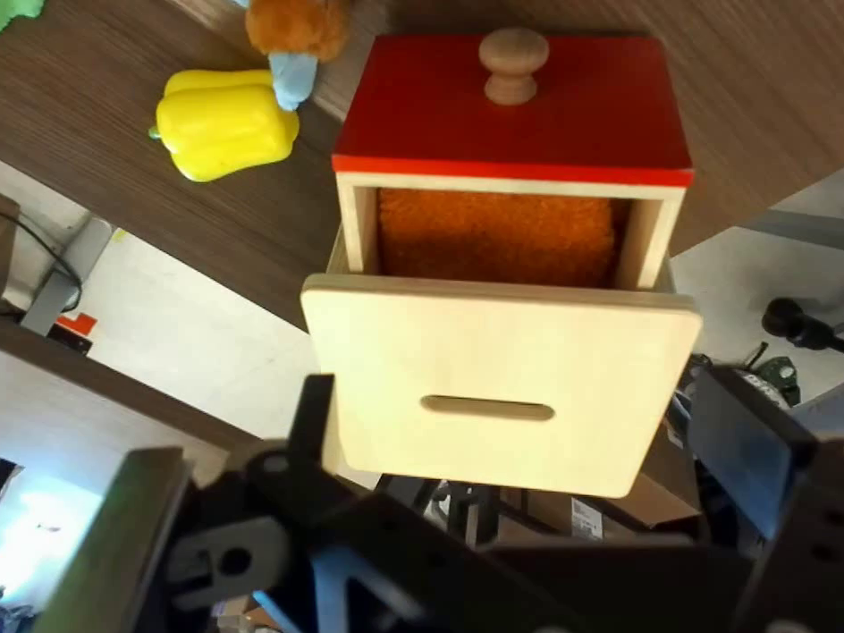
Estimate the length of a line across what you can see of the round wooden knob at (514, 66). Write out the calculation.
Actual span ≈ 2.0 cm
Opposite edges: (485, 66), (541, 66)
Span in pixels = 541 - 485 = 56 px
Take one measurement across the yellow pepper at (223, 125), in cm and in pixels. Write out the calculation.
Actual span ≈ 4.6 cm
Opposite edges: (207, 70), (236, 170)
Span in pixels = √((236 - 207)² + (170 - 70)²) = 104 px
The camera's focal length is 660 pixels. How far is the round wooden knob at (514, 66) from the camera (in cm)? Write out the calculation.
Depth = focal length · actual span / span in pixels = 660 · 2.0 / 56 = 23.6 cm
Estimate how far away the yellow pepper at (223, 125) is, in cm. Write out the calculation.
Depth = focal length · actual span / span in pixels = 660 · 4.6 / 104 = 29.2 cm
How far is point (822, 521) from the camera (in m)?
0.09
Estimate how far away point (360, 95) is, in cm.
24.8
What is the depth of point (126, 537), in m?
0.09
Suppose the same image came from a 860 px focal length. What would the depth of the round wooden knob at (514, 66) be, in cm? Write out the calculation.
Depth = focal length · actual span / span in pixels = 860 · 2.0 / 56 = 30.7 cm
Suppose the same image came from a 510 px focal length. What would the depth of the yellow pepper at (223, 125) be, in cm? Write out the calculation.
Depth = focal length · actual span / span in pixels = 510 · 4.6 / 104 = 22.6 cm
